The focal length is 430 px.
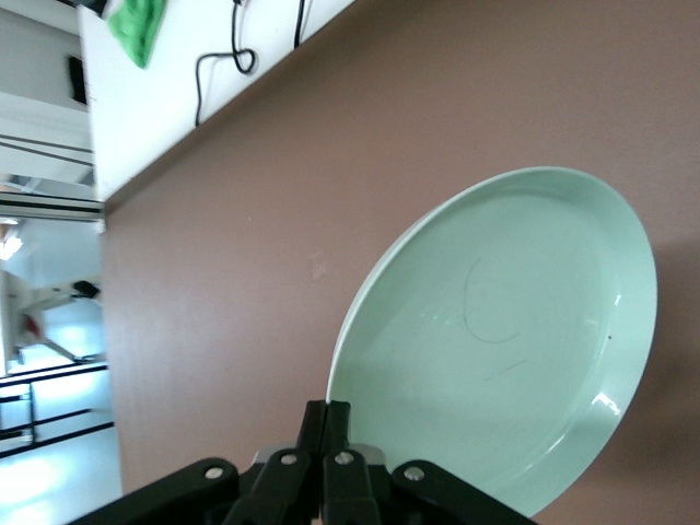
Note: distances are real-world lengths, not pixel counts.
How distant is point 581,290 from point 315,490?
0.152 m

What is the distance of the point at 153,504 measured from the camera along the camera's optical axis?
0.096 m

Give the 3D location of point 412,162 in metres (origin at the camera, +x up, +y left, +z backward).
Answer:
(0.106, -0.060, -0.429)

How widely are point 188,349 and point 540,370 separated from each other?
62.9 cm

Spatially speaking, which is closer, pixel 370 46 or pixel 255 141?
pixel 370 46

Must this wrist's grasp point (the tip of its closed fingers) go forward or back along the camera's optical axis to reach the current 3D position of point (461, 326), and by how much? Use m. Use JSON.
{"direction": "forward", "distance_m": 0.021}

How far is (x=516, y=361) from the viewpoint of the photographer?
0.658 ft

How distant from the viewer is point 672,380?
297 mm

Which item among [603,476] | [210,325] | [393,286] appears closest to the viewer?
[393,286]

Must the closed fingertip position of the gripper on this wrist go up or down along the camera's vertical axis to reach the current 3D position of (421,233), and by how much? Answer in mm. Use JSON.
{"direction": "up", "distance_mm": 75}

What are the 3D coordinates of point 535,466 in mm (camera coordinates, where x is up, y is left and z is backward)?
(-101, -93, -214)

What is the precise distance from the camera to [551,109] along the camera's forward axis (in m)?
0.344

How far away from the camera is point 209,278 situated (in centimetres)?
66.6

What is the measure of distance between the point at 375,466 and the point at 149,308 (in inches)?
30.76

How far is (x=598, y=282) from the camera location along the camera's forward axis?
0.202 m

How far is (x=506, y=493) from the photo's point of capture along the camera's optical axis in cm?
20.9

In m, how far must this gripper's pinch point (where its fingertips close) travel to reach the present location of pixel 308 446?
0.038

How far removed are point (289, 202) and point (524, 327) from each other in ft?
1.314

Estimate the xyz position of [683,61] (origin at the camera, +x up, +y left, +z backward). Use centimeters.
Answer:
(14.2, -22.7, -29.1)

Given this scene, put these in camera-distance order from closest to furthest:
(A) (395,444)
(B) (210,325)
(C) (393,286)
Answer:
(C) (393,286)
(A) (395,444)
(B) (210,325)

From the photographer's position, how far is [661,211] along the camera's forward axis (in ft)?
0.980

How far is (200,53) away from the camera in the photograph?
678 mm

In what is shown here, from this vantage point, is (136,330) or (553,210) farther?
(136,330)

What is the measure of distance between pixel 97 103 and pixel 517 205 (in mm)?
1059

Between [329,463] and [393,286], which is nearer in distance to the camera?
[329,463]

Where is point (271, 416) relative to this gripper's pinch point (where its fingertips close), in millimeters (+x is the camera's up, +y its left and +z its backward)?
(-140, 100, -410)

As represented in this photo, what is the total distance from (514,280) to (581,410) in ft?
0.285
